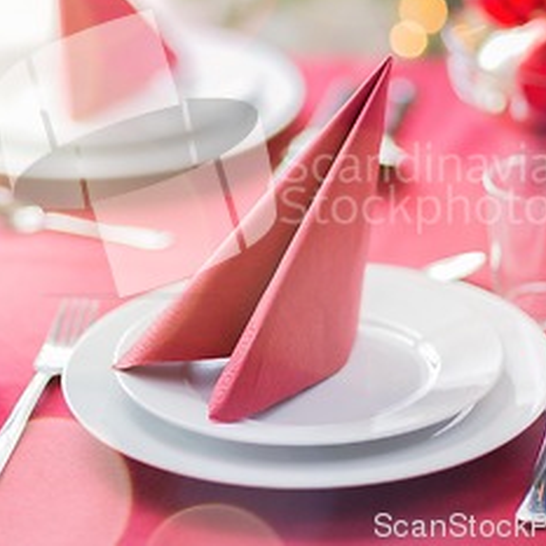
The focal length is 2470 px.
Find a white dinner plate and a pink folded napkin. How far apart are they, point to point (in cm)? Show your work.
White dinner plate: pixel (315, 462), depth ≈ 124.9 cm
Pink folded napkin: pixel (282, 275), depth ≈ 129.2 cm
Gap across the image ≈ 9.4 cm
Depth gap = 129.2 - 124.9 = 4.3 cm
Distance = √(gap across the image² + depth gap²) = √(9.4² + 4.3²) = 10.3 cm
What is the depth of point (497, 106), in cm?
171.1
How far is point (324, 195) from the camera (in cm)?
130.1
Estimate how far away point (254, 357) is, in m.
1.275
